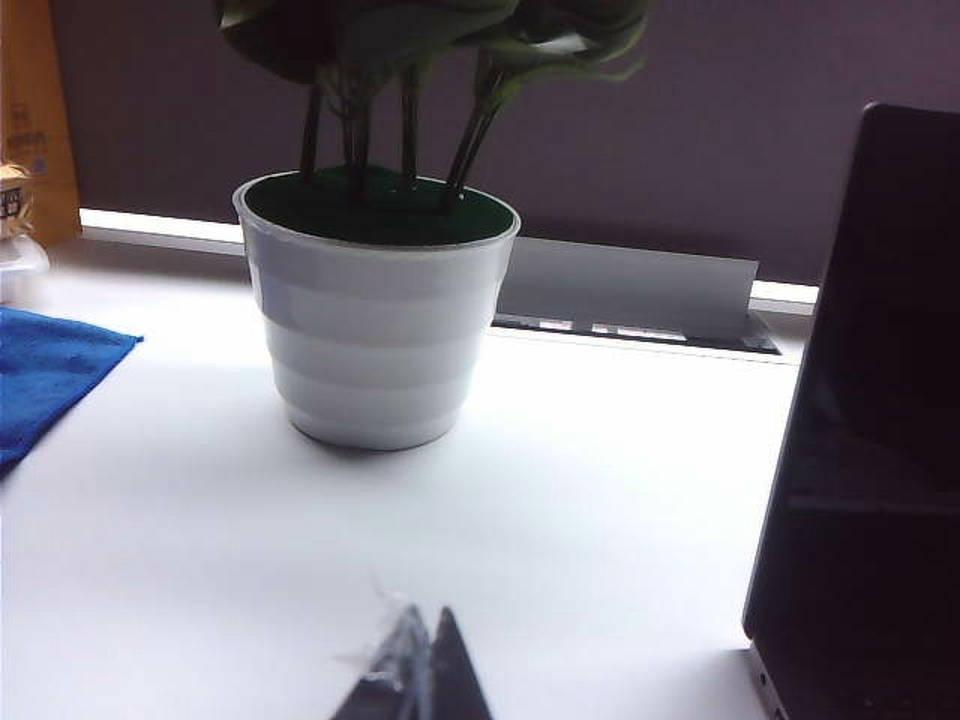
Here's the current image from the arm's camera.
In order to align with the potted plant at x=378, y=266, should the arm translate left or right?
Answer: left
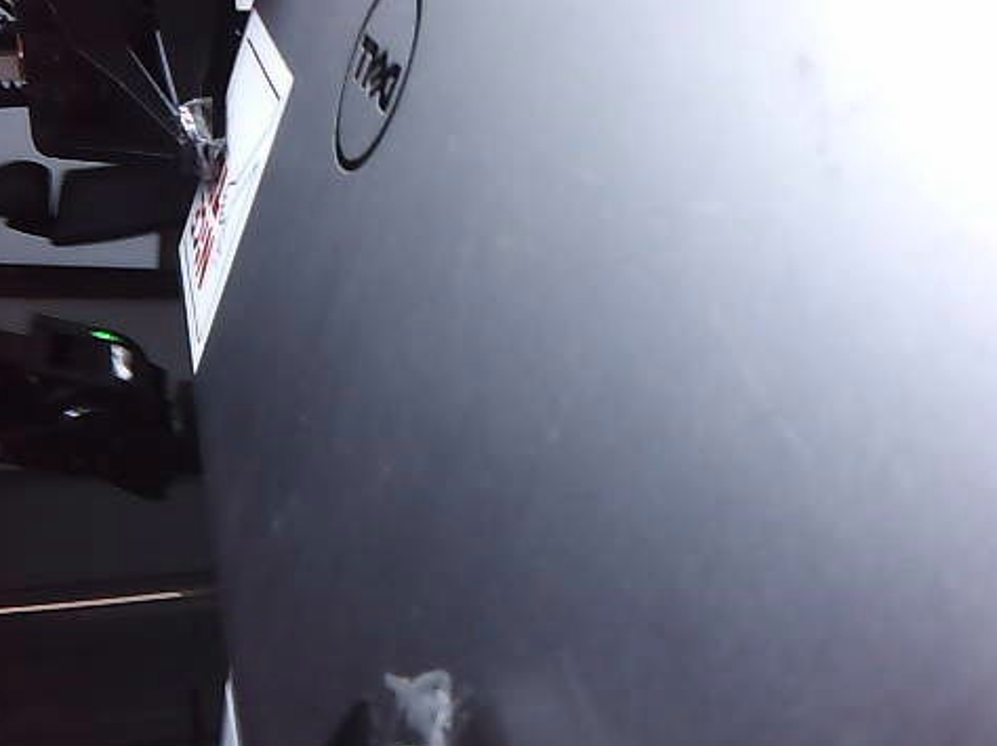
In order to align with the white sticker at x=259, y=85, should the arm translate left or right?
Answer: left
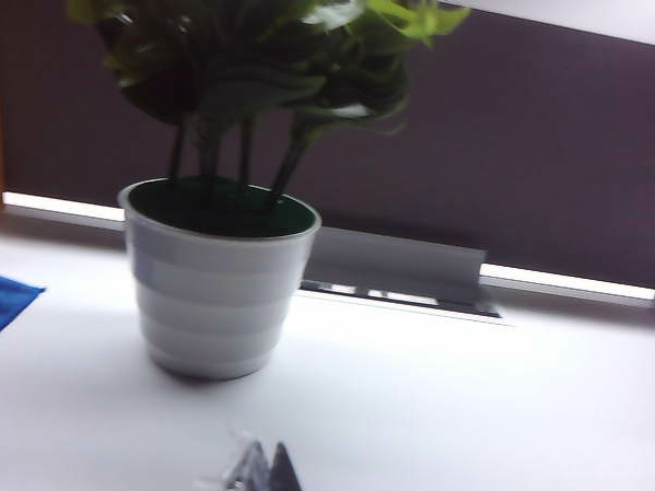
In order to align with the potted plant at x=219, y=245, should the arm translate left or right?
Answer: left
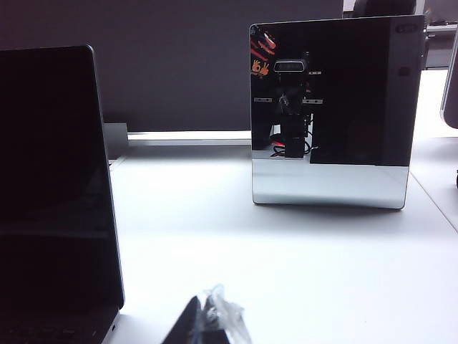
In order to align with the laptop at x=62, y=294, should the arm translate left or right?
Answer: left
